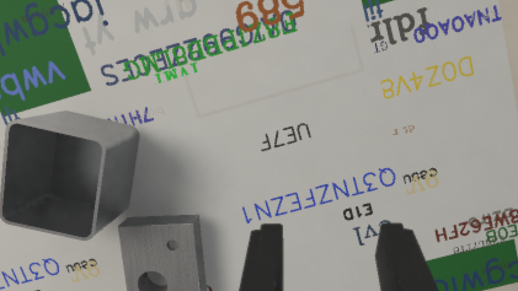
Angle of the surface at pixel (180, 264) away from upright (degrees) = 90 degrees
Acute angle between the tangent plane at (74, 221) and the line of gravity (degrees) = 0 degrees
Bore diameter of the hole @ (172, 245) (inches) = 0.3 inches
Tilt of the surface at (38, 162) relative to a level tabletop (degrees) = 90 degrees
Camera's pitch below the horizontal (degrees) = 79 degrees
